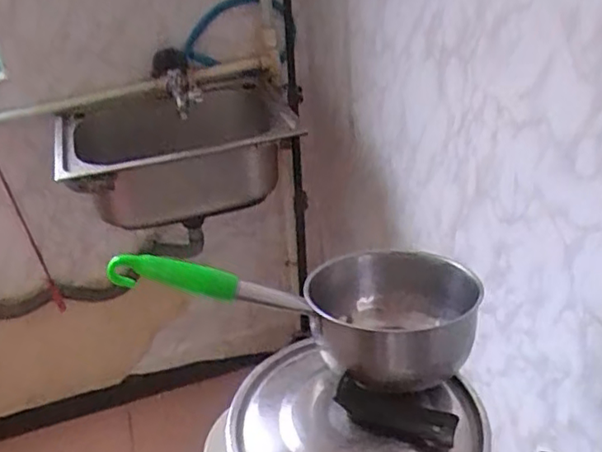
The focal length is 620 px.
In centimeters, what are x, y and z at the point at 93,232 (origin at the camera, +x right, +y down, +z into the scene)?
(-49.3, 1.5, 147.7)

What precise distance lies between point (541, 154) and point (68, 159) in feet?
2.664

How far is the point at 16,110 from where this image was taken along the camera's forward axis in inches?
50.72

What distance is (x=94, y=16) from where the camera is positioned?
150.2cm

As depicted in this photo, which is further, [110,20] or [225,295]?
[110,20]

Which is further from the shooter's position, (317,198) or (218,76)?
(317,198)

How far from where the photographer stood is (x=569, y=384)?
769 millimetres

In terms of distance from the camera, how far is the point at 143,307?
1574 millimetres

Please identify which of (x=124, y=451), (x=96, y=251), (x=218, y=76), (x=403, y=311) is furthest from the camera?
(x=124, y=451)

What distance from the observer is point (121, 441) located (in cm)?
169.0

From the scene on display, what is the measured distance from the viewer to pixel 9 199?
1384 mm

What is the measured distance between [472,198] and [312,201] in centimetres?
71.9

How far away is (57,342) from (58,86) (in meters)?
0.632

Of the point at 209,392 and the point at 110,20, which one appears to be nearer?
the point at 110,20

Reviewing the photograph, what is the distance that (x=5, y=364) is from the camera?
1.505m

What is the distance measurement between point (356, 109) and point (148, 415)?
3.310 feet

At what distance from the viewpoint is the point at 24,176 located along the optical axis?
1387mm

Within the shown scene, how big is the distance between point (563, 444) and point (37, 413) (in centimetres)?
140.8

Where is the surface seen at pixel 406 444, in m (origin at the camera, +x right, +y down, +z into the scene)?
(0.100, 0.208, 0.593)

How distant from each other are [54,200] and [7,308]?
0.278m

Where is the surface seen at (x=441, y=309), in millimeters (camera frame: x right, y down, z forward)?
(157, 93, 692)

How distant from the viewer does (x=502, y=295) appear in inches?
33.81

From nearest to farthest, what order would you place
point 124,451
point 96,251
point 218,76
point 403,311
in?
point 403,311
point 218,76
point 96,251
point 124,451
